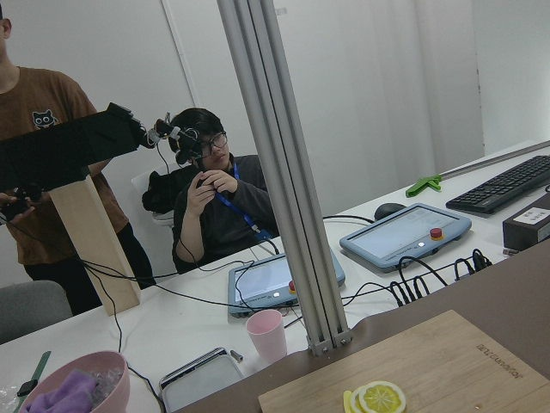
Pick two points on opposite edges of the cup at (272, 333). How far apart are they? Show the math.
Actual size ≈ 6.3 cm
Endpoints: (254, 343), (283, 328)
Size in pixels = √((283 - 254)² + (343 - 328)²) = 33 px
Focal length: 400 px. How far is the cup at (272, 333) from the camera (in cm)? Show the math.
Depth = focal length × actual size / size in pixels = 400 × 6.3 / 33 = 76.4 cm
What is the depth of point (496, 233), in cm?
100.6
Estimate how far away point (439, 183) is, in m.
1.395
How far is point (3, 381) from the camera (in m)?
0.984
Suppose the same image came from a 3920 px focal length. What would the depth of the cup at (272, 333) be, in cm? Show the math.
Depth = focal length × actual size / size in pixels = 3920 × 6.3 / 33 = 748.4 cm
